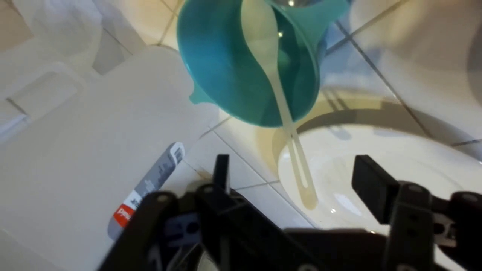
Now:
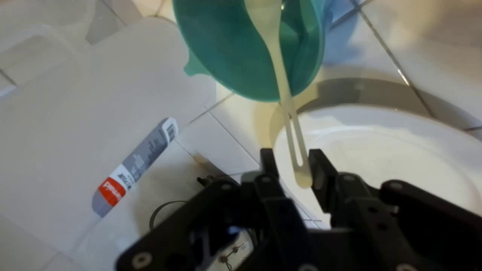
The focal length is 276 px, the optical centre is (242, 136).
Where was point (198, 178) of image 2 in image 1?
hidden
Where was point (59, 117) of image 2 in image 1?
[73, 150]
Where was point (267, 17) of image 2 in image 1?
[265, 47]
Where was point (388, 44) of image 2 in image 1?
[379, 68]
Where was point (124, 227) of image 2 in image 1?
hidden
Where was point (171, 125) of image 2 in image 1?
[179, 148]
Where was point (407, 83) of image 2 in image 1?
[399, 103]
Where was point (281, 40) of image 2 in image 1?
[279, 69]
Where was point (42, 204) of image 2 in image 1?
[62, 234]
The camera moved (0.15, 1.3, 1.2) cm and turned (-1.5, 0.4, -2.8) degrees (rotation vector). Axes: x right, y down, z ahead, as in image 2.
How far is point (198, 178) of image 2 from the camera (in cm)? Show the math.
Match in image 1: hidden, so can't triangulate
Depth by eye ≈ 49.2 cm
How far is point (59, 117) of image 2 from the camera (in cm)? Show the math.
Match in image 1: (73, 150)
Lens distortion: small
Corrected for the turn = (73, 150) rotated by (1.5, -0.4, 2.8) degrees = (70, 134)
Disparity in y = 134 - 117 = 17 px
Pixels from centre = 134 - 136 = -2 px
Depth = (focal length × move down - pixels from centre × move ahead) / disparity = (276 × 1.3 - (-2) × 1.2) / 17 = (358.8 - (-2.4)) / 17 = 361.2 / 17 = 21.2 cm
